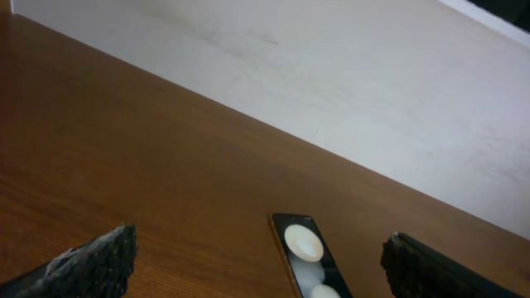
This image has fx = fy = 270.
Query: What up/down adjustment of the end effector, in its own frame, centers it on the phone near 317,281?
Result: 198 millimeters down
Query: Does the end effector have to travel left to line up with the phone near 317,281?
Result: no
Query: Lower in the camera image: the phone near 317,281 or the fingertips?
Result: the phone near 317,281
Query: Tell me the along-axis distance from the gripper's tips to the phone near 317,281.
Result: 139 millimeters
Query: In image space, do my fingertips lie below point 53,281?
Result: no
